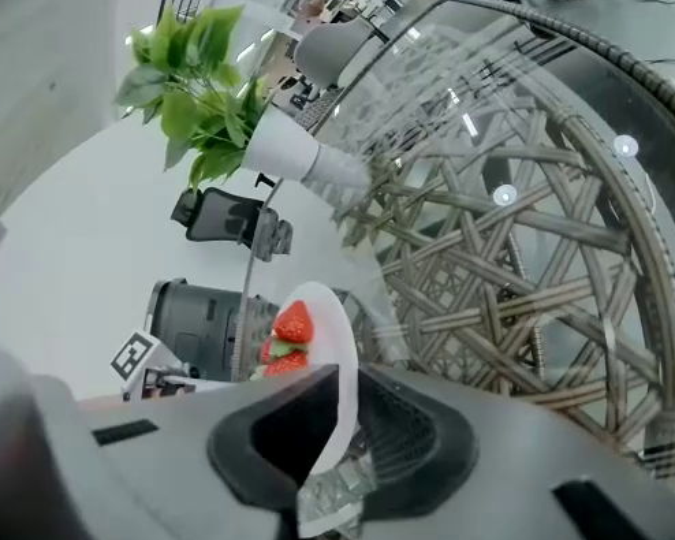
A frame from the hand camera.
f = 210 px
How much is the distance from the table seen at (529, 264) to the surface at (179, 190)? ~245.4cm.
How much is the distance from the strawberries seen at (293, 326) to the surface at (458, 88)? ~21.8cm.
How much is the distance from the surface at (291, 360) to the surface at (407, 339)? ~8.6cm.
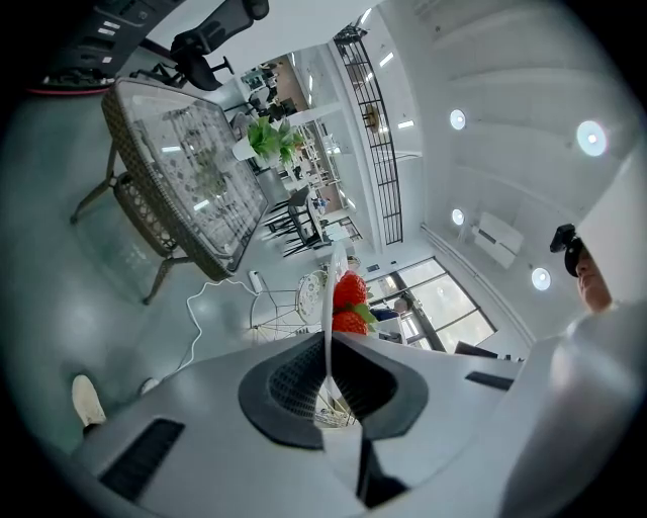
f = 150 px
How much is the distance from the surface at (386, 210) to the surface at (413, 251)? ~186.7cm.
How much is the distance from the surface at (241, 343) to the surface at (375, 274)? ~485.2cm.
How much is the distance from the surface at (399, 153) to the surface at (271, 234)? ~495.8cm.
